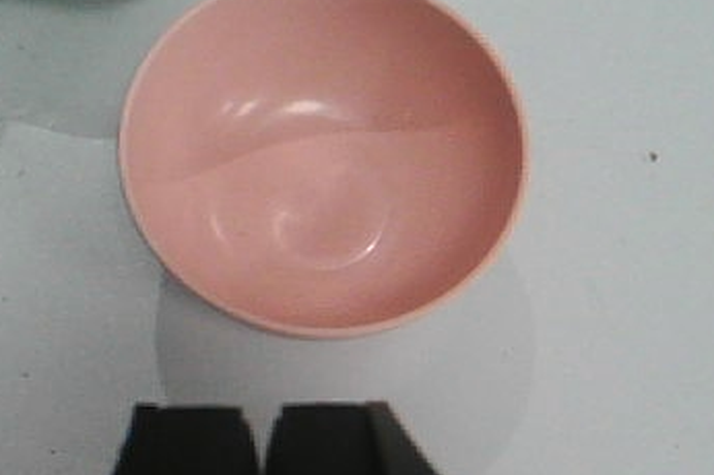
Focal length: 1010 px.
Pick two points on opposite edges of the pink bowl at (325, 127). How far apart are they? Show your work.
Actual size ≈ 13.4 cm
Opposite edges: (120, 152), (525, 152)
Size in pixels = 525 - 120 = 405 px
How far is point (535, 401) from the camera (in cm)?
36.1
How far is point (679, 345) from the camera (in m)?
0.367
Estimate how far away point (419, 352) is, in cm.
37.0
